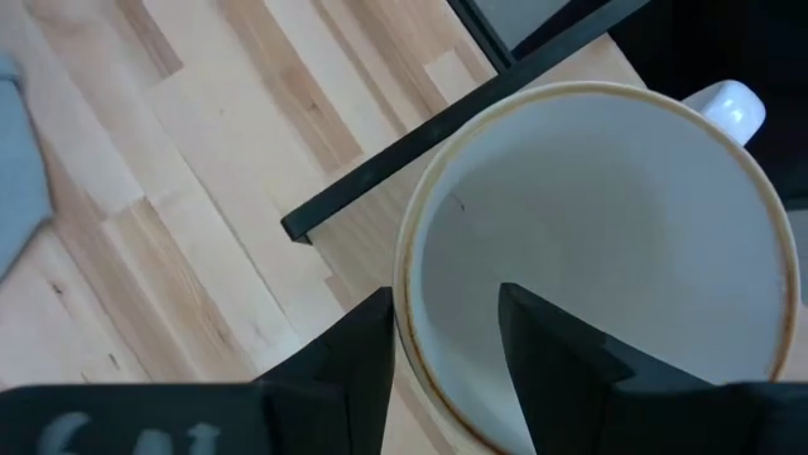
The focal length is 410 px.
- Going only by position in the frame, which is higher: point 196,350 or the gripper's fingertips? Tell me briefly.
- The gripper's fingertips are higher in the frame.
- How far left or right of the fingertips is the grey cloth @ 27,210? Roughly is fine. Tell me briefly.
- Best guess: 0.33 m to the left.
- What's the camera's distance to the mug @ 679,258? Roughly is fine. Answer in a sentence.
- The camera is 0.13 m from the mug @ 679,258.
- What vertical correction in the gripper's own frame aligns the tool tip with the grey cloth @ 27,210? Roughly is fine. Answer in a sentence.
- The up/down move of the end effector in its own frame that lines it up with the grey cloth @ 27,210 is 0.04 m down.
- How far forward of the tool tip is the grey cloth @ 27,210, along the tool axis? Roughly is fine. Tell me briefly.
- 0.22 m more.
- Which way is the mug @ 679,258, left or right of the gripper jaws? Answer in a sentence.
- I'd say right.
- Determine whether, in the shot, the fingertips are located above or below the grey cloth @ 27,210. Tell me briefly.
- The fingertips appear below the grey cloth @ 27,210 in the shot.
